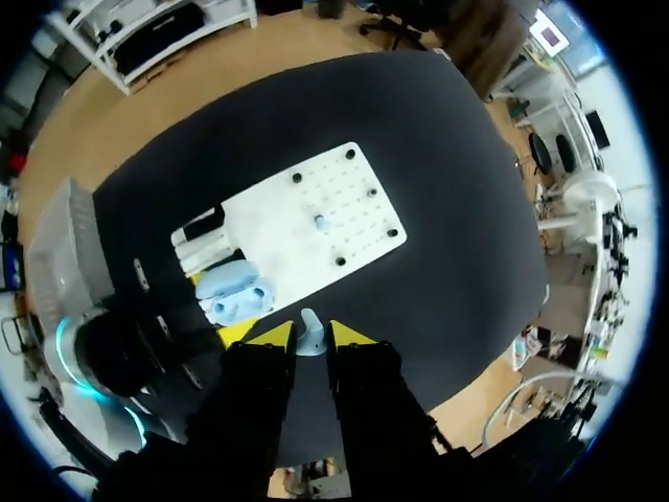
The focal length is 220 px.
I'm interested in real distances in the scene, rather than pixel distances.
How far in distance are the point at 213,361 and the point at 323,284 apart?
0.668ft

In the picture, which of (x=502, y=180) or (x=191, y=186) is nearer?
(x=191, y=186)

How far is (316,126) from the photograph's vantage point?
0.957 feet

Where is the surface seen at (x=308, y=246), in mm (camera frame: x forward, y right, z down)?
(281, -15, 3)

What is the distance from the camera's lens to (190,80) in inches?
38.92

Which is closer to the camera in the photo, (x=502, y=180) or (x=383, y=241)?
(x=383, y=241)

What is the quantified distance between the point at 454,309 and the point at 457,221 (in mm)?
143

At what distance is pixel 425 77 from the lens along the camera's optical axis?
31.5 centimetres

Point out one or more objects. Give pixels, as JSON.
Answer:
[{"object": "pale earbud", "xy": [309, 327]}]

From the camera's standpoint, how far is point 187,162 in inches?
10.83

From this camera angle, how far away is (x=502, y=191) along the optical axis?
320mm

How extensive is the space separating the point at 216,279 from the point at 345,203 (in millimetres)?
198

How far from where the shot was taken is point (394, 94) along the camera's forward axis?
30.5 centimetres

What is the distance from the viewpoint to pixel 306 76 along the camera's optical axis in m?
0.294

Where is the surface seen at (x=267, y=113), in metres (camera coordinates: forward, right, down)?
(0.287, -0.081, -0.198)

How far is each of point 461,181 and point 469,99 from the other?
230 millimetres

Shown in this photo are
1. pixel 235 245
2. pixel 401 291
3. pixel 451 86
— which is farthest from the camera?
pixel 451 86

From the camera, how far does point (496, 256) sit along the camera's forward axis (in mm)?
313
